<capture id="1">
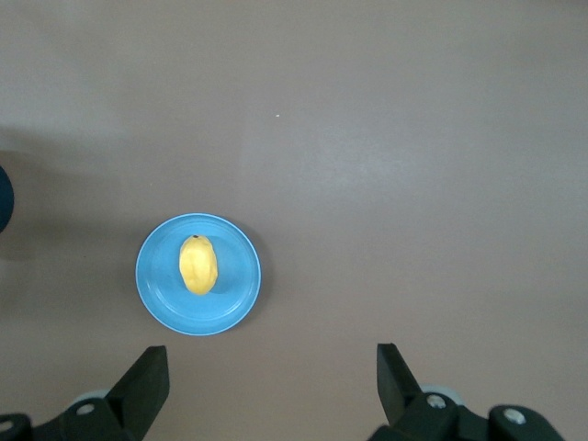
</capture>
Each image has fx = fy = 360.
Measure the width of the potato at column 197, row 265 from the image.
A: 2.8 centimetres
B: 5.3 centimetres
B: 5.3 centimetres

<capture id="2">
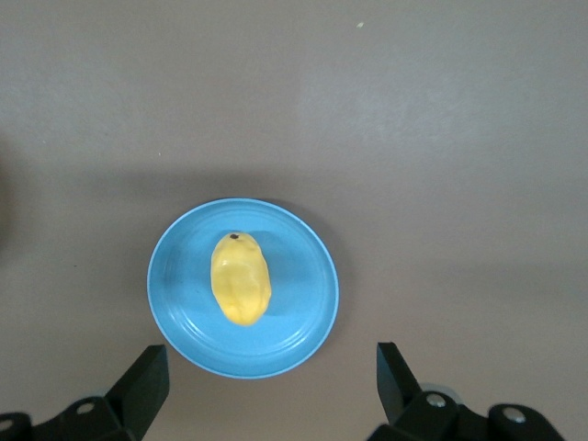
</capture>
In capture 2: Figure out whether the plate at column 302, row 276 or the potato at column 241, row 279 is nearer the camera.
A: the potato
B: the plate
A: the potato

